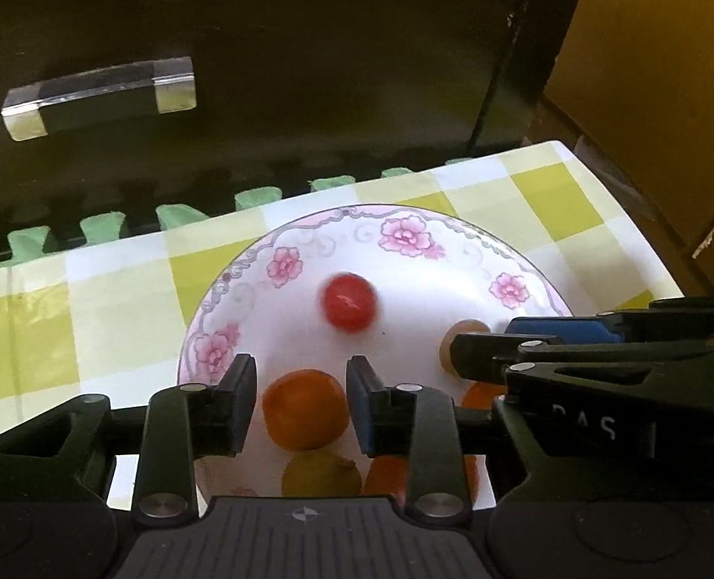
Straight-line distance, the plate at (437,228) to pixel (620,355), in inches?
5.3

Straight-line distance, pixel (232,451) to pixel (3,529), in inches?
2.5

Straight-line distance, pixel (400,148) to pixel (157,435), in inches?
9.6

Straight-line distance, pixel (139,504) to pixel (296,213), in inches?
8.2

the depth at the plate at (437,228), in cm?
23.0

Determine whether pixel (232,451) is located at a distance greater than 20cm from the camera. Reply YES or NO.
NO.

